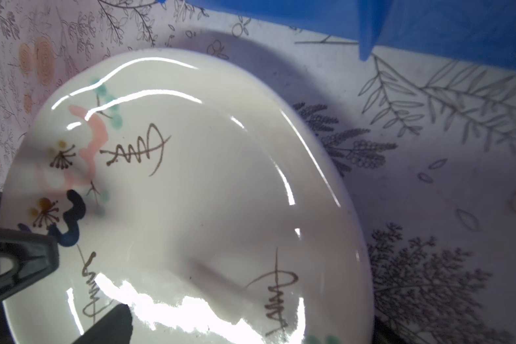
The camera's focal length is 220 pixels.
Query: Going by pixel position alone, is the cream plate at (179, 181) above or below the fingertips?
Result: above
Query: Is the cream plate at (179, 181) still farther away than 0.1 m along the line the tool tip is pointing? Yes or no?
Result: no
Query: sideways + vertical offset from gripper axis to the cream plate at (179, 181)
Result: 3.0 cm left, then 3.9 cm up
